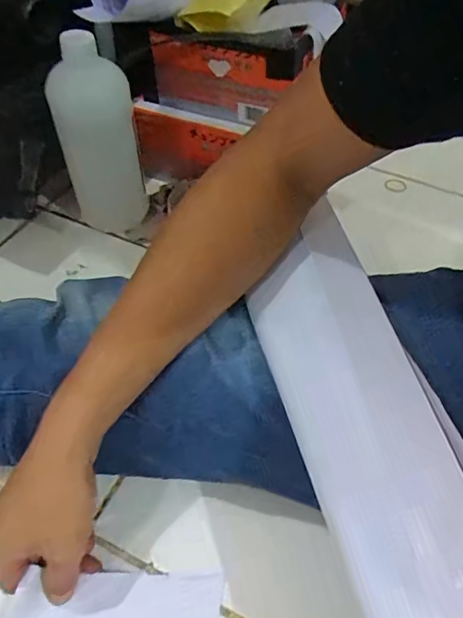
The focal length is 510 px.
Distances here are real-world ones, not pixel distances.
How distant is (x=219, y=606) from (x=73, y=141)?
1.599ft

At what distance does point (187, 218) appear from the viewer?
14.05 inches

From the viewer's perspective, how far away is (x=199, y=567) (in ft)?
1.388

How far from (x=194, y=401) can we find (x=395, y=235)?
0.429m

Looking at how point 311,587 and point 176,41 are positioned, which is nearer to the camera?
point 311,587

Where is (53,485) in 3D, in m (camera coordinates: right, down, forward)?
(-0.122, 0.121, 0.362)

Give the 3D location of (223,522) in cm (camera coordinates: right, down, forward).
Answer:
(-0.7, 18.3, 44.6)

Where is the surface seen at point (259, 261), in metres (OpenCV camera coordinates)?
(0.021, -0.036, 0.379)

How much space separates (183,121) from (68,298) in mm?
299

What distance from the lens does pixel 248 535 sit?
445 millimetres

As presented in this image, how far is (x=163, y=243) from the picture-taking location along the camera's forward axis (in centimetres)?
36.3

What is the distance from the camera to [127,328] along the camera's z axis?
0.354 meters

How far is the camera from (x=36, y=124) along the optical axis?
1.803 feet

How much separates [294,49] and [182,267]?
34.2 cm

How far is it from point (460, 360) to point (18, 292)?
1.613ft

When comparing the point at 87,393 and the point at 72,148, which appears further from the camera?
the point at 72,148

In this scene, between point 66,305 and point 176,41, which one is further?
point 176,41

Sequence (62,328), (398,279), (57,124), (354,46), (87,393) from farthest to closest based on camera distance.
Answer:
1. (57,124)
2. (398,279)
3. (62,328)
4. (87,393)
5. (354,46)

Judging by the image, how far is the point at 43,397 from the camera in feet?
1.360

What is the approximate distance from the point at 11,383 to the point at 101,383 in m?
0.105

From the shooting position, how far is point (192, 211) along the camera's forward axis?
0.356 meters

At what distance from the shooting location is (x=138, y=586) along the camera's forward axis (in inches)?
16.08

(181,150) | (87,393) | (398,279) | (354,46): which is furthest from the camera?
(181,150)
